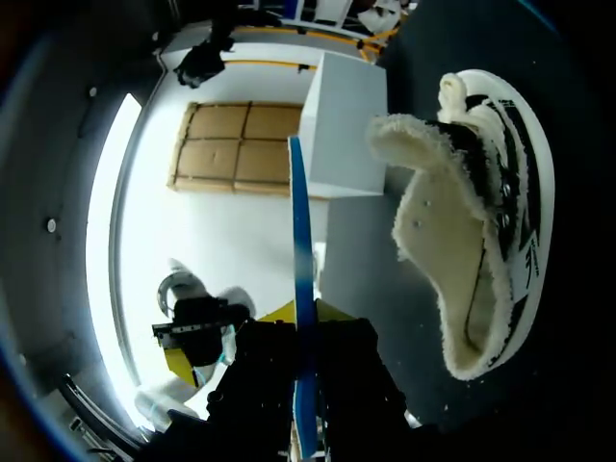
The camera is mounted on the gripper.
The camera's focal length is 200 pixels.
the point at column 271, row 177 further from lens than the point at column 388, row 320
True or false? true
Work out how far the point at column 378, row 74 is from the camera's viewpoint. about 12.7 inches
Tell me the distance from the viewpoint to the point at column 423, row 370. about 7.0 inches
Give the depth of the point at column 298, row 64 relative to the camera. about 43.2 inches
